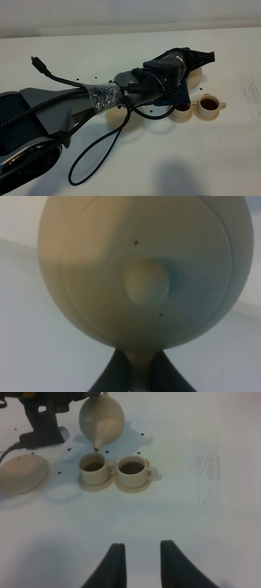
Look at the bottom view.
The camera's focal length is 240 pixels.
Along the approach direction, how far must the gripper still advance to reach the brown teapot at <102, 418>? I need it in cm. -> 30.5 centimeters.
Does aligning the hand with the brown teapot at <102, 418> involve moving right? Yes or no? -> No.
